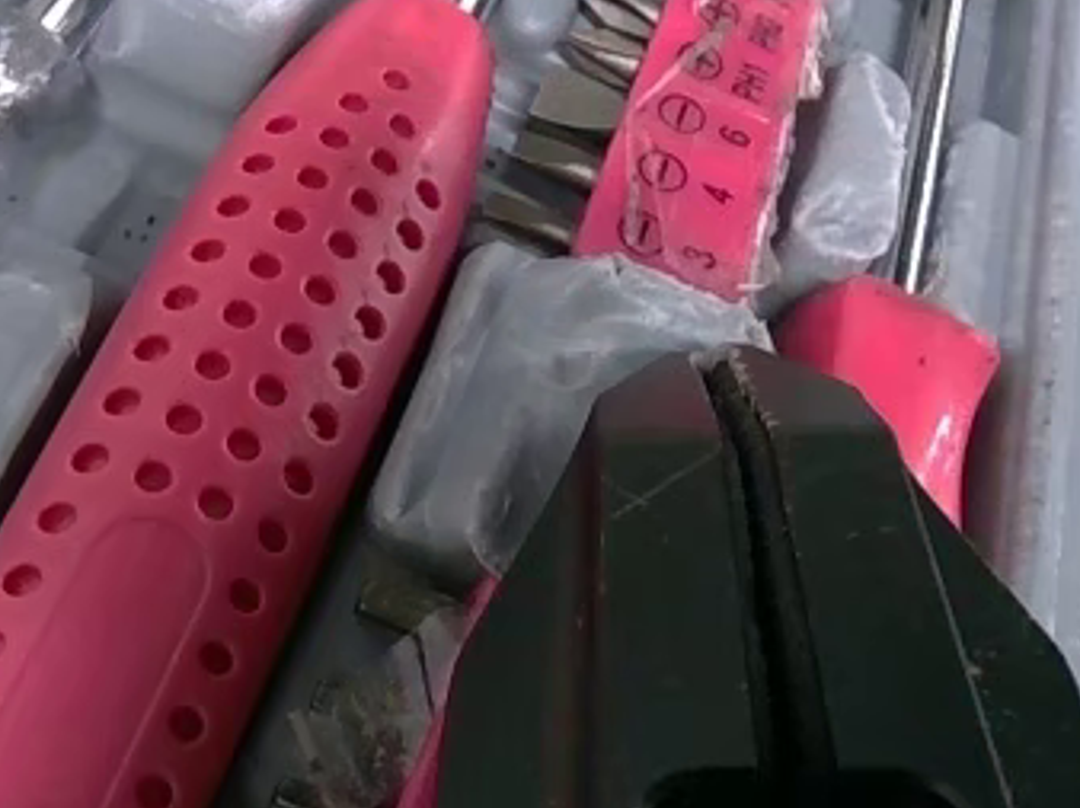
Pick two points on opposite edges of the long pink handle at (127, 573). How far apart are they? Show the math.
Real size ≈ 2.1 cm
Opposite edges: (16, 505), (273, 662)
Size in the image = √((273 − 16)² + (662 − 505)²) = 301 px
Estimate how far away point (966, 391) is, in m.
0.114
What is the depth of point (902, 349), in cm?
11.3
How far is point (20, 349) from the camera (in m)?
0.096
